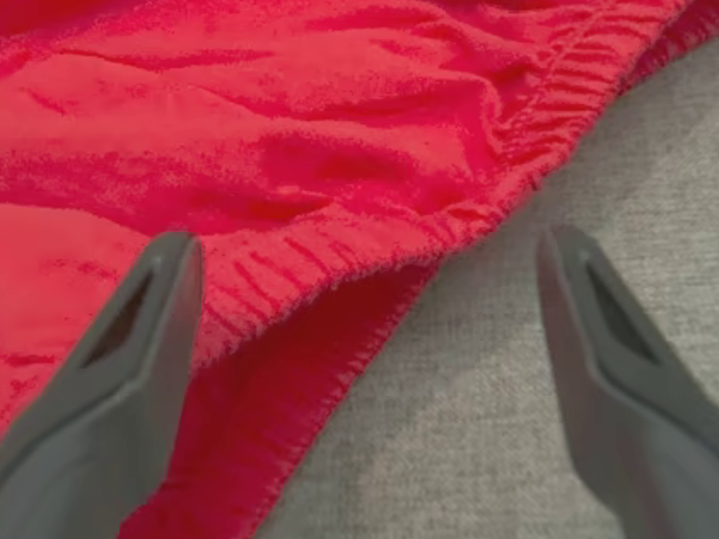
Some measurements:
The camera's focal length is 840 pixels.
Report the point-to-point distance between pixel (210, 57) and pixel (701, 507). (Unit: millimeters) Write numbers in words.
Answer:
one hundred sixty-two millimetres
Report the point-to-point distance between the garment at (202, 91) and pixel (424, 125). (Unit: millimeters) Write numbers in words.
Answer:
fifty-four millimetres
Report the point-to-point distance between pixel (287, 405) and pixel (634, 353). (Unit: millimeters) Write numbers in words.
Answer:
seventy-six millimetres
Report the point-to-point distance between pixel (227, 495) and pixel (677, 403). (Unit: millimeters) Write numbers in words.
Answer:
eighty-six millimetres
